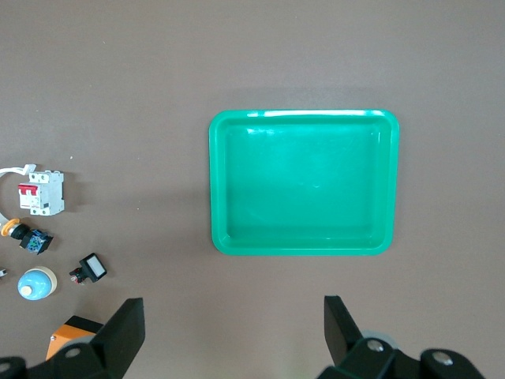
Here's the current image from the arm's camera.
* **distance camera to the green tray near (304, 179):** 57 centimetres
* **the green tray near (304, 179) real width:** 33 centimetres
